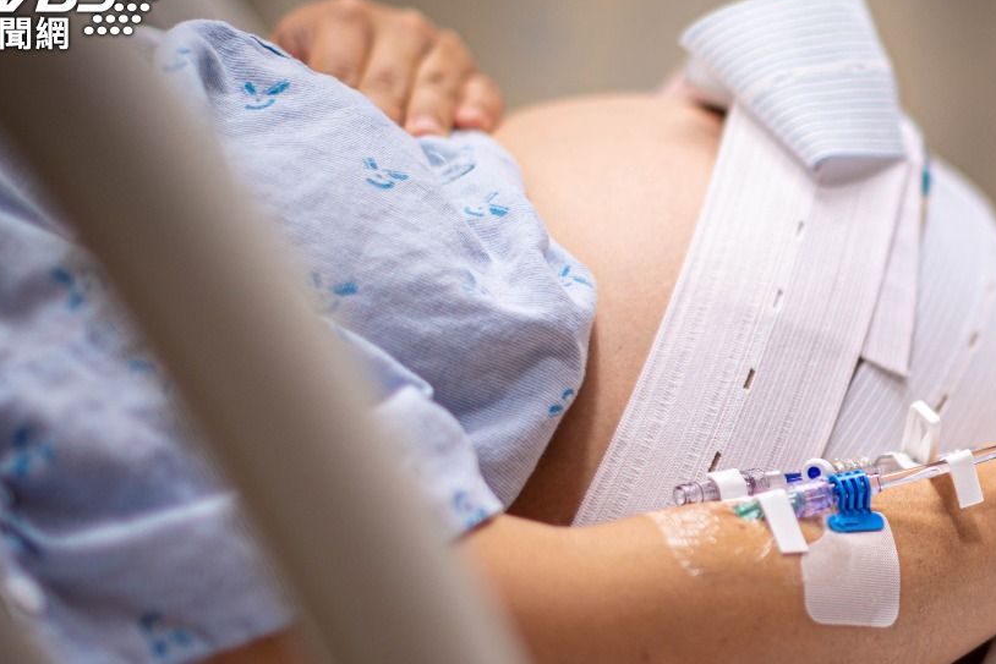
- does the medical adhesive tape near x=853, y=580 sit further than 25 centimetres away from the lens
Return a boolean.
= true
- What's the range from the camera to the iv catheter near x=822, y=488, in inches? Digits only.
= 20.7
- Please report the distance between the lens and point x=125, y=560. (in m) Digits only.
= 0.444
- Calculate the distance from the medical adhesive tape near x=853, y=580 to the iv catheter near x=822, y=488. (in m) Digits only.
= 0.035
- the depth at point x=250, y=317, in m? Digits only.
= 0.345
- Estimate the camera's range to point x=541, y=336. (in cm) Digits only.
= 53.4
